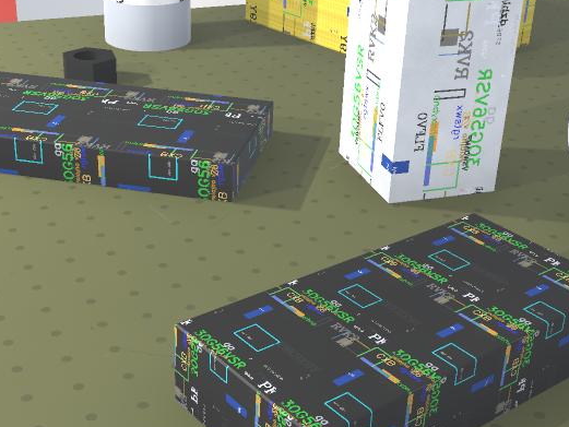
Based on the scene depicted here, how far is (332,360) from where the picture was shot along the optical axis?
1.240 feet

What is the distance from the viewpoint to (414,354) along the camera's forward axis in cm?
38.4

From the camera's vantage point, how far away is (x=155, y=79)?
783 mm

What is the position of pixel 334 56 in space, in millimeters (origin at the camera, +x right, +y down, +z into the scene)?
(44, -137, 856)

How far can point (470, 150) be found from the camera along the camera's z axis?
1.957 feet

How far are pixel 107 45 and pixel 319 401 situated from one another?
1.877 ft

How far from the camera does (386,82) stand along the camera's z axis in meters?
0.578

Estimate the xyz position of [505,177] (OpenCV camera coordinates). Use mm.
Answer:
(143, -23, 638)

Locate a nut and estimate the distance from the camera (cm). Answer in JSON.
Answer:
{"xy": [91, 64], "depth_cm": 74.6}

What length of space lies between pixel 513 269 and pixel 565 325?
40 millimetres

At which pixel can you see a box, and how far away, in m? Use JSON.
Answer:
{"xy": [390, 353], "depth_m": 0.384}

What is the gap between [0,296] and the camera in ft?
1.582

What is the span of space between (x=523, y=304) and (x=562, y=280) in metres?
0.031

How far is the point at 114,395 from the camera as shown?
0.415 m

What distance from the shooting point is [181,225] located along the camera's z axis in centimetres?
55.8

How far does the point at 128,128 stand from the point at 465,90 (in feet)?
0.690

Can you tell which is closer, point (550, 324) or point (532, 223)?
point (550, 324)

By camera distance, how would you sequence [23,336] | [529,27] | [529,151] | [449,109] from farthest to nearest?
[529,27]
[529,151]
[449,109]
[23,336]
